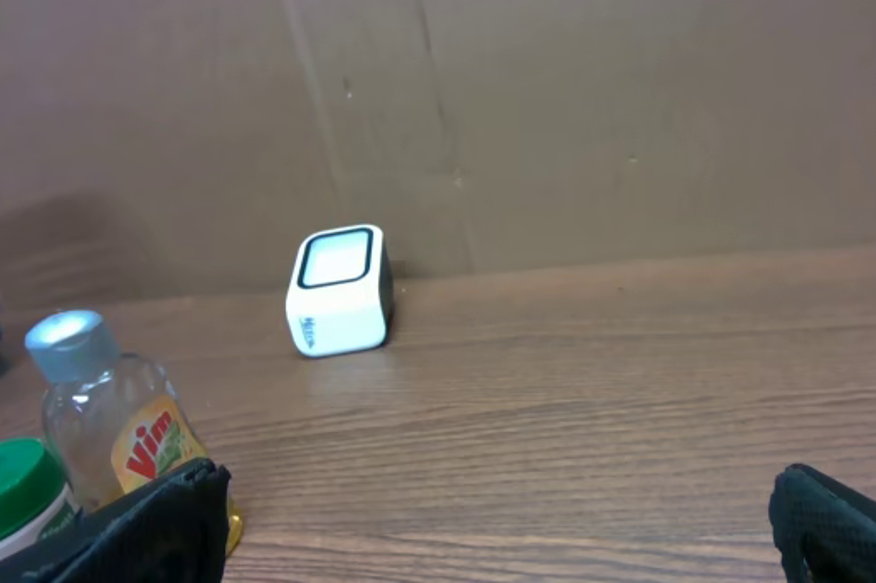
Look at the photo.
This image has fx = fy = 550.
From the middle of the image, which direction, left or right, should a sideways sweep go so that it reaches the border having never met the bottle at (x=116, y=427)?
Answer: right
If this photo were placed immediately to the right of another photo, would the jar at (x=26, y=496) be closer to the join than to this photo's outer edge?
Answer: yes
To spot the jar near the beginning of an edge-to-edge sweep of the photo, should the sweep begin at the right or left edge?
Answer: left
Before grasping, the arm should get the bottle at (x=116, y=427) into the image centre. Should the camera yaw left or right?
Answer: left
